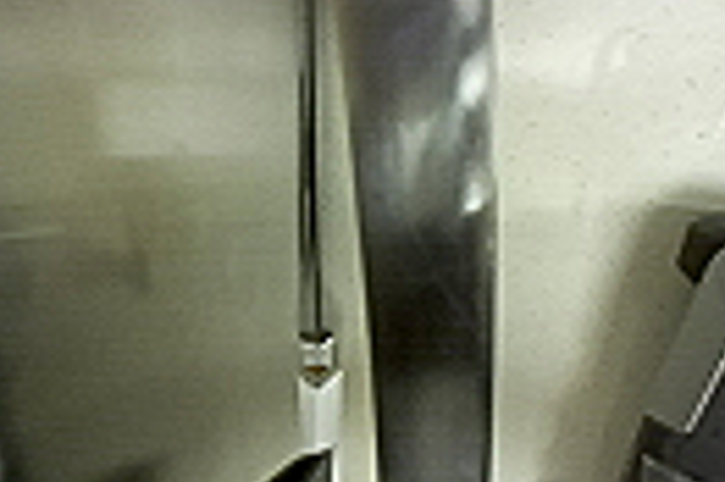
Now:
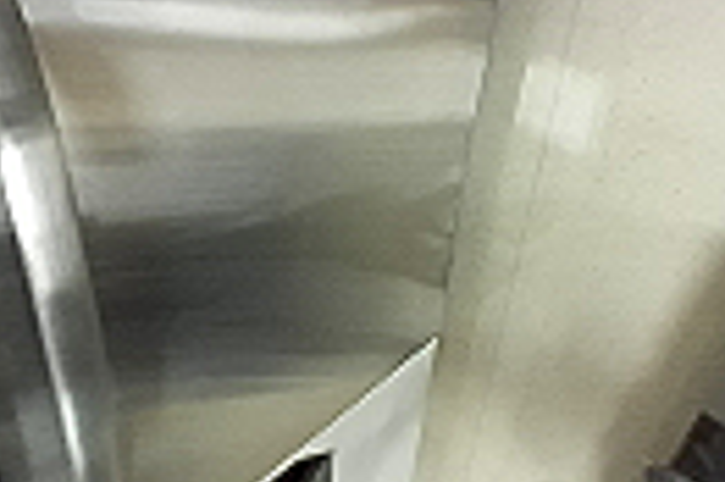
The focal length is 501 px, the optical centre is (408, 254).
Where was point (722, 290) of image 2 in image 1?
[643, 269]
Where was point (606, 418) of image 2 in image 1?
[543, 435]
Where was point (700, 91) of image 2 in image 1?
[583, 45]
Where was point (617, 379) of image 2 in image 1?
[548, 388]
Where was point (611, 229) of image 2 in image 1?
[514, 218]
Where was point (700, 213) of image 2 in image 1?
[605, 184]
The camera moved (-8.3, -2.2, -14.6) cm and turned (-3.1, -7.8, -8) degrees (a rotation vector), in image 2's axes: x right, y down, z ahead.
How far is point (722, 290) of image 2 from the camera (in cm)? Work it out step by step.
Same point in image 1: (643, 269)
Lens distortion: small
With the camera's turn undone = (643, 269) rotated by (3.1, 7.8, 8) degrees = (729, 282)
Shift in y = 282 − 290 = -8 px, too small to triangulate
Depth by eye ≈ 78.3 cm
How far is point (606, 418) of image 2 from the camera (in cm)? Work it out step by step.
Same point in image 1: (543, 435)
Lens distortion: small
With the camera's turn undone = (543, 435) rotated by (3.1, 7.8, 8) degrees = (590, 434)
Shift in x = 590 − 606 = -16 px
Pixels from centre = 590 − 408 = 182 px
Depth = (focal length × move right − pixels from centre × move ahead) / shift = (501 × (-8.3) − 182 × (-14.6)) / (-16) = (-4158.3 − (-2657.2)) / (-16) = -1501.1 / (-16) = 93.8 cm
